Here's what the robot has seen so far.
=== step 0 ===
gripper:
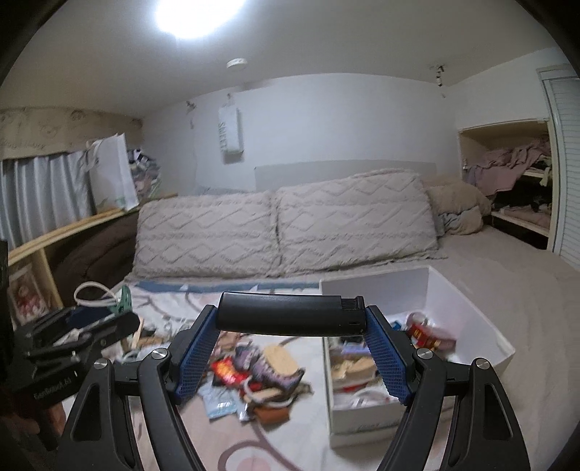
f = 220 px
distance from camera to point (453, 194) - 0.934 meters.
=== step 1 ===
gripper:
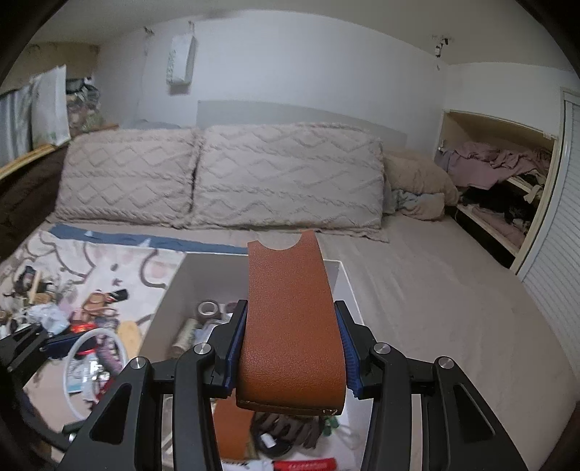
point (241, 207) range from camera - 0.674 meters.
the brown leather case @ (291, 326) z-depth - 0.096 meters.
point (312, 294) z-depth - 0.112 meters.
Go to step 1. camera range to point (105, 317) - 0.303 meters.
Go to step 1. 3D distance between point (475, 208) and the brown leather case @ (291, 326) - 1.234 meters.
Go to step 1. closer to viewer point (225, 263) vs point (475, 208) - Point (225, 263).
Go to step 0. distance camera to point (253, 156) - 1.248 meters.
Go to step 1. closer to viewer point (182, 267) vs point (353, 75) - Point (182, 267).
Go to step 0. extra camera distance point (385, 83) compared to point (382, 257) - 0.244 meters.
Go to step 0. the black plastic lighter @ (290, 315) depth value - 0.107 meters.
